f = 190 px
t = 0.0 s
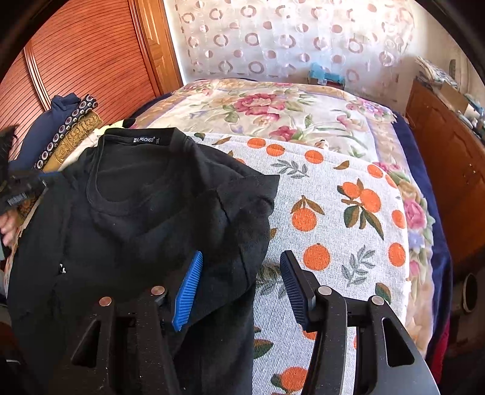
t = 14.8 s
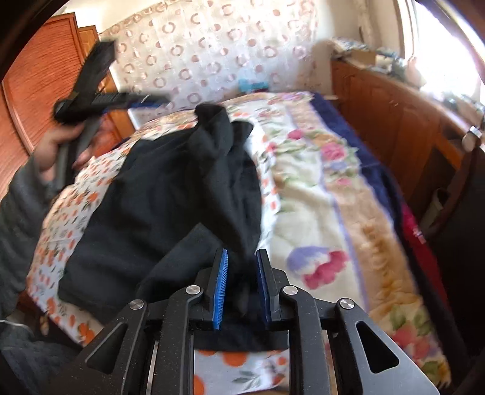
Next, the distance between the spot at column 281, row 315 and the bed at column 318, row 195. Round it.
About 0.49m.
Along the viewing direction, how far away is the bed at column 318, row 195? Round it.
That's 0.51m.
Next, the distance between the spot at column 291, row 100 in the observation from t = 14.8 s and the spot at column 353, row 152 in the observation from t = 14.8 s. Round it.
They're about 0.65m apart.
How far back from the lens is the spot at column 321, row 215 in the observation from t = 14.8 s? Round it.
I'd say 0.47m.
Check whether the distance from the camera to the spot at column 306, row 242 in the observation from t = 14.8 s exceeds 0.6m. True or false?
False.
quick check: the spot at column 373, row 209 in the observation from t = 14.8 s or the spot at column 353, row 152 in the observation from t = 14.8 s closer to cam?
The spot at column 373, row 209 in the observation from t = 14.8 s is closest.
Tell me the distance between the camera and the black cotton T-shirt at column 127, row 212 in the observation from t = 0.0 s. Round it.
I'd estimate 0.15m.
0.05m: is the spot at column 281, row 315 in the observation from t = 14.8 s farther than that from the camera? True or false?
True.
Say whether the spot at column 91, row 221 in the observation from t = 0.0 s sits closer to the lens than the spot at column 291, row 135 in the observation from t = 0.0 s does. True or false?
True.
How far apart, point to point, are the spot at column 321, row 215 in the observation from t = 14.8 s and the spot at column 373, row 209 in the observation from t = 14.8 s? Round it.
Looks like 0.16m.
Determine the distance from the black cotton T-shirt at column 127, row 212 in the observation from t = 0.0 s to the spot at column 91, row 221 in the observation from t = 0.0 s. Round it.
That's roughly 0.05m.
